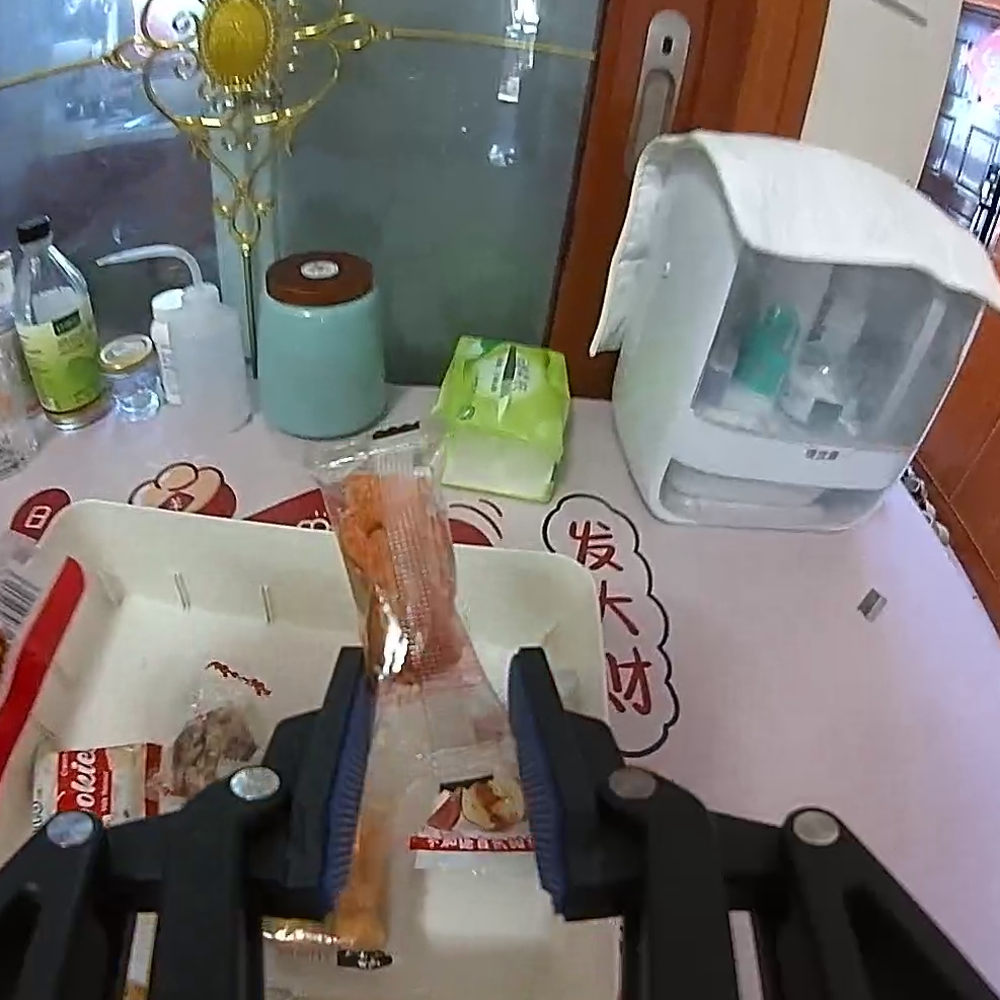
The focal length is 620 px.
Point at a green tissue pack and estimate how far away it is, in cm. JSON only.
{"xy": [502, 398], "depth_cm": 45.8}
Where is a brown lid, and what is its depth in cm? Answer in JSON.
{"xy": [316, 280], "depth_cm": 45.1}
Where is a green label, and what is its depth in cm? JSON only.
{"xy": [63, 353], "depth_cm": 45.7}
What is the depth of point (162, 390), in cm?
53.5
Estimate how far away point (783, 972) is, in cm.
4.7
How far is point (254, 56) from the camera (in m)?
0.391
